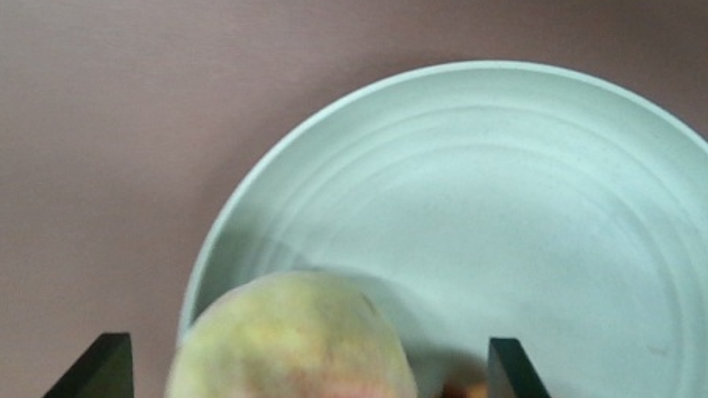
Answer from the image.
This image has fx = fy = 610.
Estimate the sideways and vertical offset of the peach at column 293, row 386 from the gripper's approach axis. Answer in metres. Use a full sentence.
The in-plane displacement from the gripper axis to the peach at column 293, row 386 amounts to 0.008 m to the left and 0.022 m down.
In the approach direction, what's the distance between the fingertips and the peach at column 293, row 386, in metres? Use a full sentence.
Projected onto the approach axis, the distance from the fingertips to the peach at column 293, row 386 comes to 0.020 m.
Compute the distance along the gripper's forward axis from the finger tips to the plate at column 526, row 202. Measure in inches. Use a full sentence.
Measured along the approach axis, the fingertips are short of the plate at column 526, row 202 by 3.1 in.
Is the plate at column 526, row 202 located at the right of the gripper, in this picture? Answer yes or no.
Yes
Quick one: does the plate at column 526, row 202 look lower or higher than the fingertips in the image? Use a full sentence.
In the image, the plate at column 526, row 202 appears higher than the fingertips.
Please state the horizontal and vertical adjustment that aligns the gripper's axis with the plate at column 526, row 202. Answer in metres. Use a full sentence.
The alignment correction needed for the plate at column 526, row 202 in the tool frame is 0.079 m to the right and 0.022 m up.
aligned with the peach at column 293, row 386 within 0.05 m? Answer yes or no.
Yes
